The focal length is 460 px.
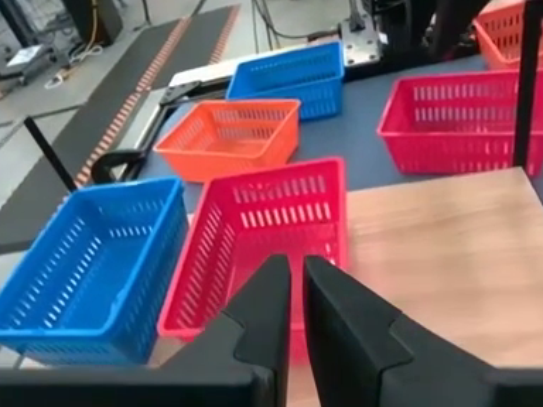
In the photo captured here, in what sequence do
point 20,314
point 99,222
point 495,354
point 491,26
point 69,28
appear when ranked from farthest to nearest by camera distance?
point 69,28
point 491,26
point 99,222
point 20,314
point 495,354

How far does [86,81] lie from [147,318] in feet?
11.024

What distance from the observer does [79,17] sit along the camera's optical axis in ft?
11.740

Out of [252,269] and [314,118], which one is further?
[314,118]

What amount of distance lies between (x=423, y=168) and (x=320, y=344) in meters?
0.398

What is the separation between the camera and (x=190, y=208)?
51.1cm

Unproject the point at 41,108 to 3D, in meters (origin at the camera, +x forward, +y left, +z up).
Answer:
(3.140, 1.622, 0.673)

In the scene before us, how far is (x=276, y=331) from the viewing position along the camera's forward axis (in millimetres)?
68

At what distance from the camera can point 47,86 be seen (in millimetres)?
3453

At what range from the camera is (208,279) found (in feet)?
1.129

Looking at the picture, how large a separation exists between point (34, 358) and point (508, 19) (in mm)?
626

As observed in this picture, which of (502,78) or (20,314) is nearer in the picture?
(20,314)

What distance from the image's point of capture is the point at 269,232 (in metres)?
0.395

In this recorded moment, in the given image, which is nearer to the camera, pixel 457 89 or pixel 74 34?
pixel 457 89

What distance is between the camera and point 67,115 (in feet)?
9.501

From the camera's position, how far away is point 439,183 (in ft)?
1.282

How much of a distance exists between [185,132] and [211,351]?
1.704 ft

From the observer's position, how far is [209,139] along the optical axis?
59.0 cm

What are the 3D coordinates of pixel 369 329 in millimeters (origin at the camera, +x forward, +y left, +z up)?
(68, -14, -19)

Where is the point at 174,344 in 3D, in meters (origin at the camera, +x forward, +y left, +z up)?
(0.337, 0.072, -0.103)

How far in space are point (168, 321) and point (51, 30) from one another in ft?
13.473

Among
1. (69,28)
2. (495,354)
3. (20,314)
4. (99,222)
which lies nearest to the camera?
(495,354)

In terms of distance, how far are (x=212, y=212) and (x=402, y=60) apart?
394mm
